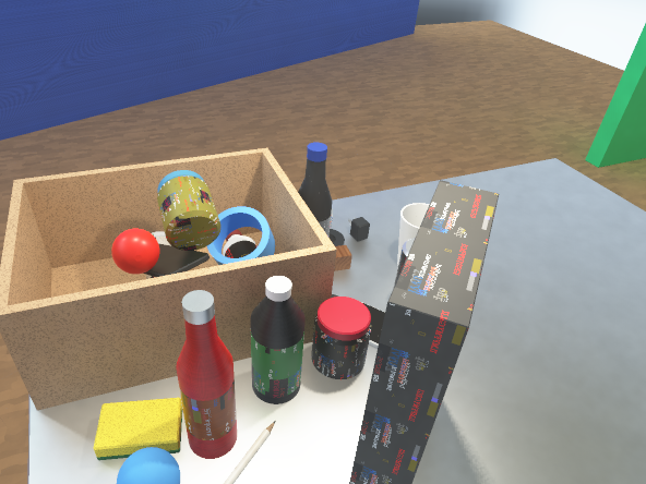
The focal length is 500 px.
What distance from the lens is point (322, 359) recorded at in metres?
0.672

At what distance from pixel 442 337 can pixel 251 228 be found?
2.013 ft

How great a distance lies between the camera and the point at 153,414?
0.593 metres

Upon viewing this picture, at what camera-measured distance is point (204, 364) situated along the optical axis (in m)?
0.492

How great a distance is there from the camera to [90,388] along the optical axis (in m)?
0.624

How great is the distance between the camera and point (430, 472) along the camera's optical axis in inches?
23.41

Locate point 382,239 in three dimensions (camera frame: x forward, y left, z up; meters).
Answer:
(0.963, -0.113, 0.005)

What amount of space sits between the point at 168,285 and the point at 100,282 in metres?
0.293

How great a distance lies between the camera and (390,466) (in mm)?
488

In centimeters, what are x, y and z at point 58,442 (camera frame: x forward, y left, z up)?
(58.1, 32.0, -24.2)

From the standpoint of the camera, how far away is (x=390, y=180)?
2.889 meters

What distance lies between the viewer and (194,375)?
0.495 meters

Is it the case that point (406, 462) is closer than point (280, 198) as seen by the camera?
Yes

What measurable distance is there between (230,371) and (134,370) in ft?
0.630

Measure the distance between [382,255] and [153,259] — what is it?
0.428m
